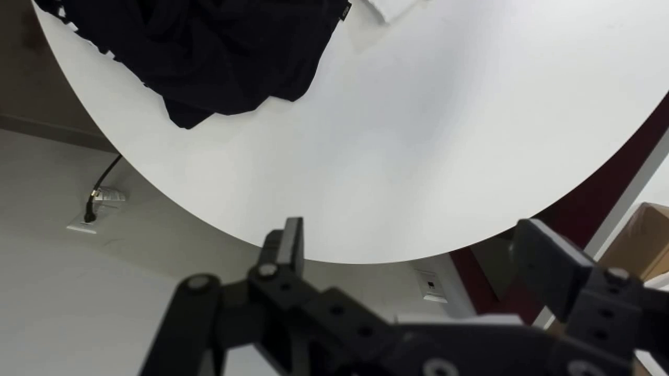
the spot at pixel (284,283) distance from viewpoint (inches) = 4.2
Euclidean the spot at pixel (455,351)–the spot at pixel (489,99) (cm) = 53.9
